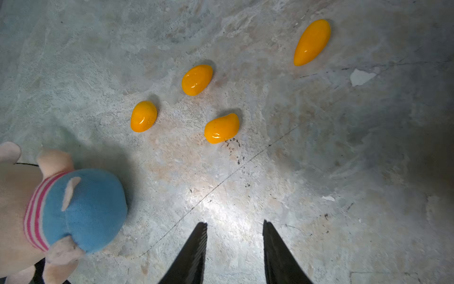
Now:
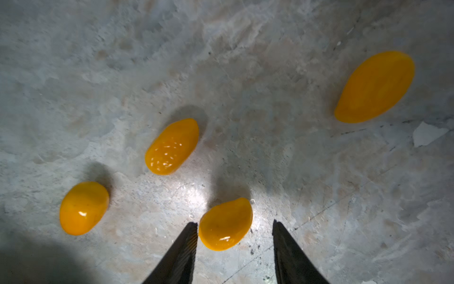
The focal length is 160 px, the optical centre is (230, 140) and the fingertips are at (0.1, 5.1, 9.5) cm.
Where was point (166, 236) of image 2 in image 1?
[185, 146]
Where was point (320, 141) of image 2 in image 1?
[286, 82]
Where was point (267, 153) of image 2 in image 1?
[252, 90]
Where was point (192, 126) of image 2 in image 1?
[209, 67]
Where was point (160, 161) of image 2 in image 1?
[189, 83]
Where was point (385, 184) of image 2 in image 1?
[333, 113]
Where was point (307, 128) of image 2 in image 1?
[277, 74]
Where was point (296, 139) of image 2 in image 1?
[270, 81]
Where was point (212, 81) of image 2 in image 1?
[223, 47]
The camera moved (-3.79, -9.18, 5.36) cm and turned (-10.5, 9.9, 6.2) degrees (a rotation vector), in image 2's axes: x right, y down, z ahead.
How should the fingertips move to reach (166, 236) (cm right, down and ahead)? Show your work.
Match in image 1: (185, 146)
Lens distortion: small
Corrected for the turn = (185, 146) rotated by (10.5, -9.9, -6.2) degrees = (152, 123)
Shift in y = 123 - 236 = -113 px
Pixels from centre = 123 - 140 = -17 px
Depth = (focal length * move down - pixels from centre * move ahead) / shift = (160 * (-9.18) - (-17) * 5.36) / (-113) = (-1468.8 - (-91.12)) / (-113) = -1377.68 / (-113) = 12.2 cm
Right of the camera ≈ -4.9 cm
Down from the camera ≈ 6.9 cm
From the fingertips = (right, down, depth) - fingertips = (-4.9, 6.9, 12.2) - (0.1, 5.1, 9.5) = (-5.0, 1.8, 2.7) cm
Would the fingertips close on that exact spot? no
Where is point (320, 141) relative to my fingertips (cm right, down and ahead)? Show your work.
Match in image 1: (286, 82)
Lens distortion: small
Corrected for the turn = (286, 82) rotated by (10.5, -9.9, -6.2) degrees = (252, 45)
Shift in y = 45 - 141 = -96 px
Pixels from centre = 45 - 140 = -95 px
Depth = (focal length * move down - pixels from centre * move ahead) / shift = (160 * (-9.18) - (-95) * 5.36) / (-96) = (-1468.8 - (-509.2)) / (-96) = -959.6 / (-96) = 10.0 cm
Right of the camera = (x - centre x) * depth / focal length = (320 - 230) * 10.0 / 160 = 5.6 cm
Down from the camera = (y - centre y) * depth / focal length = (141 - 140) * 10.0 / 160 = 0.1 cm
From the fingertips = (right, down, depth) - fingertips = (5.6, 0.1, 10.0) - (0.1, 5.1, 9.5) = (5.5, -5.0, 0.5) cm
Would the fingertips close on that exact spot? no
